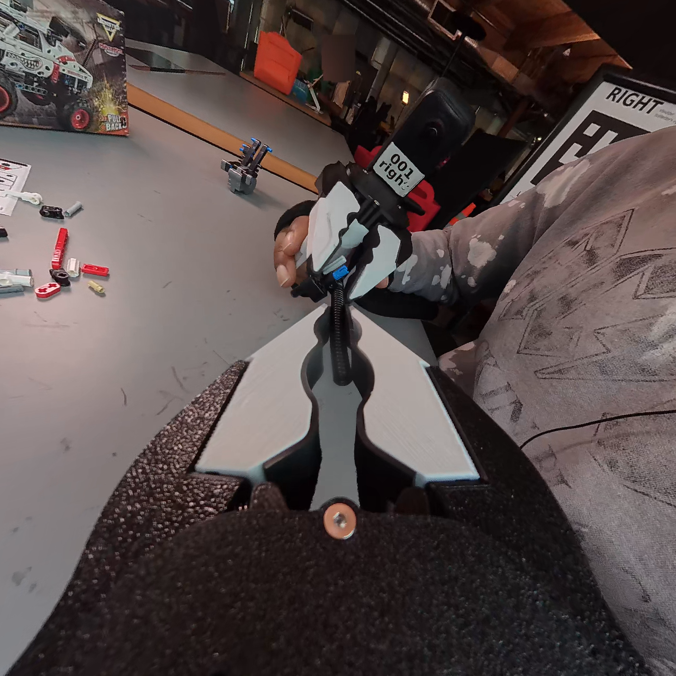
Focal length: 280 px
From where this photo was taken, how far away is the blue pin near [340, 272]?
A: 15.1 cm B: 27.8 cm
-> A
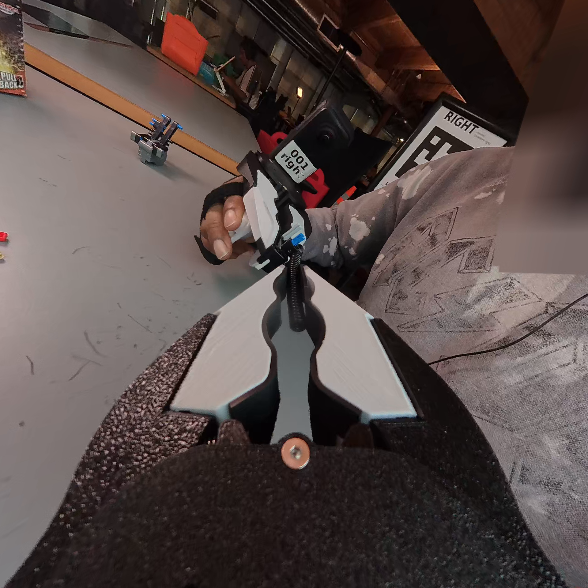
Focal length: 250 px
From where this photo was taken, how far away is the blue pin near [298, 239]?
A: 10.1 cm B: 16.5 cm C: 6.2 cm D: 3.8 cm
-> B
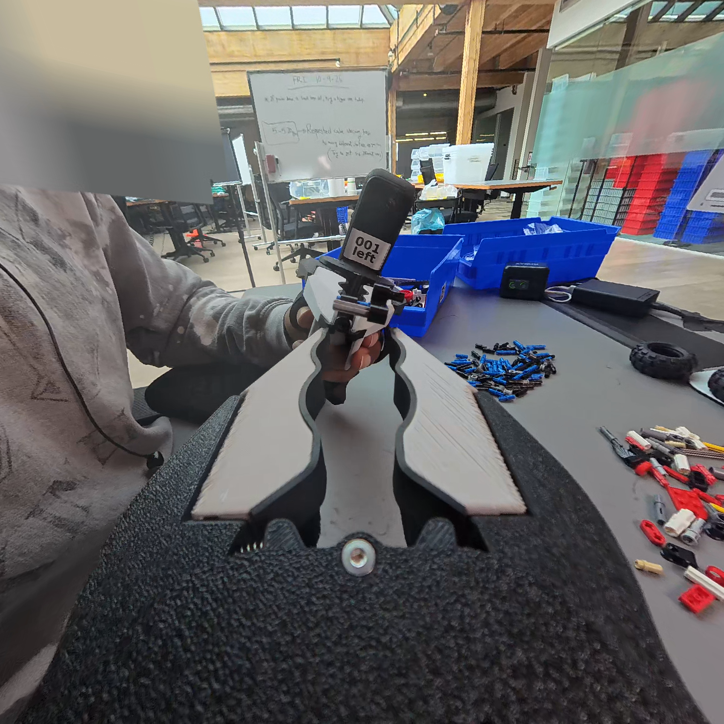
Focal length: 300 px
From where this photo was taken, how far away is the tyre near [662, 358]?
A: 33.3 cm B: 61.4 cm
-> A
